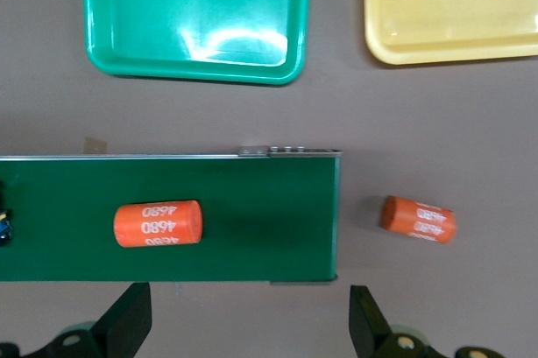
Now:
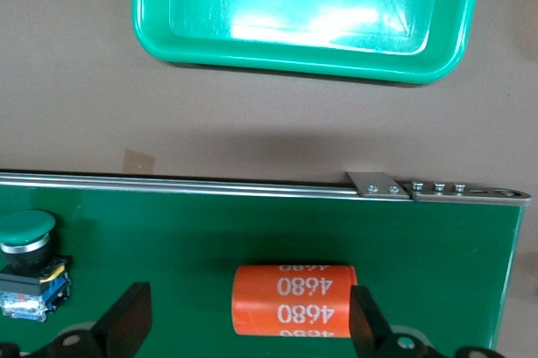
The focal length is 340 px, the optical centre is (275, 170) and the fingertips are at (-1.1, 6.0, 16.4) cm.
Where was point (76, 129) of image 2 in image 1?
[47, 123]
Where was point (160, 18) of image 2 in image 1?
[106, 45]
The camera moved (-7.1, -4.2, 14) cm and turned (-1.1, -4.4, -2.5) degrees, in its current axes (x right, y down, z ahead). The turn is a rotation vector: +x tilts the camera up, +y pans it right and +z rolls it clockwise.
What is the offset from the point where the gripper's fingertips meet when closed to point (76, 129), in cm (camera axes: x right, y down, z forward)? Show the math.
Match in image 1: (47, 123)
Lens distortion: small
With the camera's turn undone = (47, 123) rotated by (1.1, 4.4, 2.5) degrees = (85, 110)
Parallax in y = 110 - 129 = -19 px
Pixels from centre = 110 - 170 = -60 px
Depth = (focal length × move down - pixels from centre × move ahead) / parallax = (340 × (-4.2) - (-60) × 14) / (-19) = (-1428 - (-840)) / (-19) = -588 / (-19) = 30.9 cm
Right of the camera ≈ -18.3 cm
Down from the camera ≈ -3.8 cm
From the fingertips = (right, down, depth) - fingertips = (-18.3, -3.8, 30.9) - (-1.1, 6.0, 16.4) = (-17.2, -9.8, 14.5) cm
Between the fingers? no
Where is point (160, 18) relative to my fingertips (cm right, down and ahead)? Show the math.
Match in image 1: (106, 45)
Lens distortion: small, but the parallax is too slight for a reliable depth
Estimated depth ≈ 27.2 cm
Right of the camera ≈ -9.3 cm
Down from the camera ≈ -12.3 cm
From the fingertips = (right, down, depth) - fingertips = (-9.3, -12.3, 27.2) - (-1.1, 6.0, 16.4) = (-8.2, -18.3, 10.8) cm
Between the fingers? no
